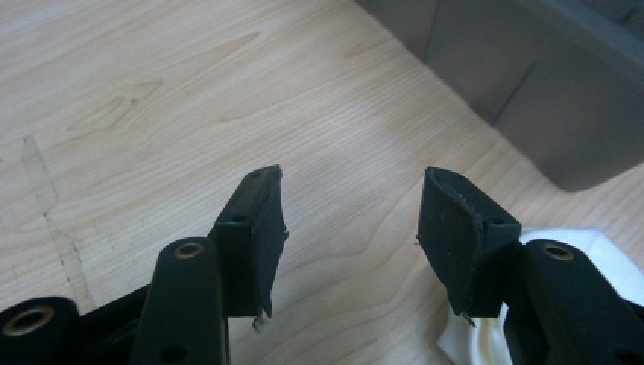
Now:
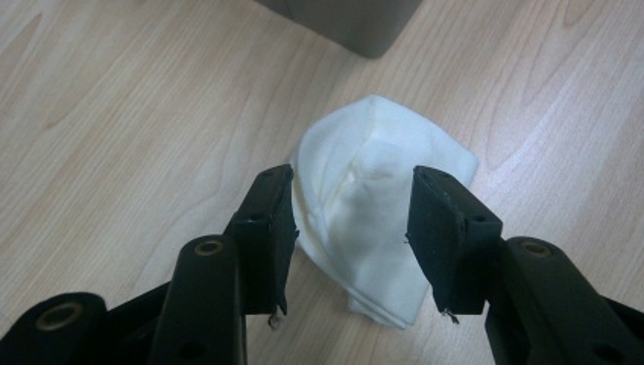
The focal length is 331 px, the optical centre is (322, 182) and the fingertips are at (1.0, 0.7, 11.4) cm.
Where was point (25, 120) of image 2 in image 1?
[202, 106]
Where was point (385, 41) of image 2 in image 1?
[581, 179]
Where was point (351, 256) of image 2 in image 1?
out of view
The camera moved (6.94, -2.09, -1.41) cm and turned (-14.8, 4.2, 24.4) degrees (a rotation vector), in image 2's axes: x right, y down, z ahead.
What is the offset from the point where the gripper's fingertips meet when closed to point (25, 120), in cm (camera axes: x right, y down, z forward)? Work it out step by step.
In image 1: (202, 106)
Lens distortion: small
Corrected for the turn = (202, 106) rotated by (14.8, -4.2, -24.4) degrees = (121, 78)
Parallax in x = 121 - 25 = 96 px
Pixels from centre = 121 - 322 = -201 px
Depth = (focal length * move right - pixels from centre * move ahead) / parallax = (331 * 6.94 - (-201) * (-1.41)) / 96 = (2297.14 - 283.41) / 96 = 2013.73 / 96 = 21.0 cm
Right of the camera ~ -19.1 cm
Down from the camera ~ -4.0 cm
Offset = (right, down, depth) - fingertips = (-19.1, -4.0, 21.0) - (1.0, 0.7, 11.4) = (-20.1, -4.7, 9.6) cm
Would the fingertips close on that exact spot? no
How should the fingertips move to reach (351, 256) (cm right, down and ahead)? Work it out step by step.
In image 1: out of view, so can't triangulate
Depth ~ 14.5 cm
Right of the camera = (x - centre x) * depth / focal length = (351 - 322) * 14.5 / 331 = 1.3 cm
Down from the camera = (y - centre y) * depth / focal length = (256 - 182) * 14.5 / 331 = 3.2 cm
Offset = (right, down, depth) - fingertips = (1.3, 3.2, 14.5) - (1.0, 0.7, 11.4) = (0.3, 2.5, 3.1) cm
Would the fingertips close on that exact spot? no
